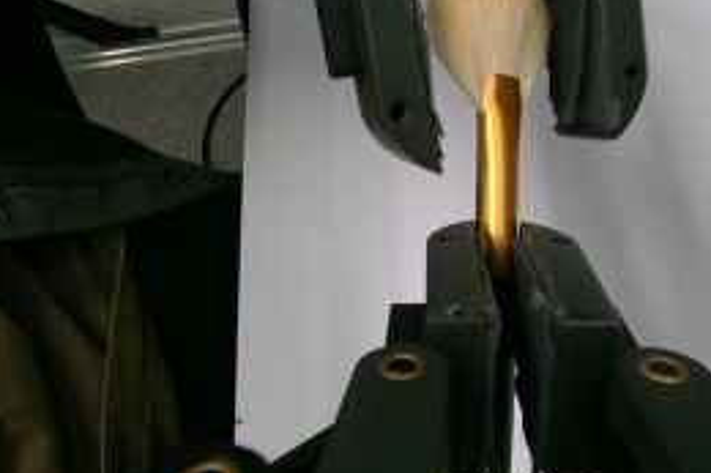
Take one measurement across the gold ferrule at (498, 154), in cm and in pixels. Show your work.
Actual size ≈ 3.0 cm
Opposite edges: (494, 274), (501, 75)
Size in pixels = √((501 − 494)² + (274 − 75)²) = 199 px
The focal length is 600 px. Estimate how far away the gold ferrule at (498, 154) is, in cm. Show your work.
Depth = focal length × actual size ÷ size in pixels = 600 × 3.0 ÷ 199 = 9.0 cm
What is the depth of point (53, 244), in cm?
33.6
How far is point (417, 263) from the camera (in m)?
0.25
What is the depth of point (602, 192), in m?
0.26
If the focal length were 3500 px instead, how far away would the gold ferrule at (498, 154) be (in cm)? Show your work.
Depth = focal length × actual size ÷ size in pixels = 3500 × 3.0 ÷ 199 = 52.8 cm
